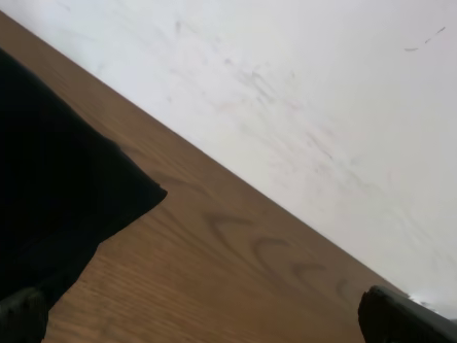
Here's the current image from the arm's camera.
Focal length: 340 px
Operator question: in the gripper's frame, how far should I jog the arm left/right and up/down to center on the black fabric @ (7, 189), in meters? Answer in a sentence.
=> It's 0.144 meters left and 0.036 meters down in the gripper's frame.
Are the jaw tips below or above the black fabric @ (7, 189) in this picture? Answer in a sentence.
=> The jaw tips appear below the black fabric @ (7, 189) in the picture.
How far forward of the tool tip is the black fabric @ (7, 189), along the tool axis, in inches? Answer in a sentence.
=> Moving straight along its axis, the tool tip reaches the level of the black fabric @ (7, 189) after 5.7 inches.
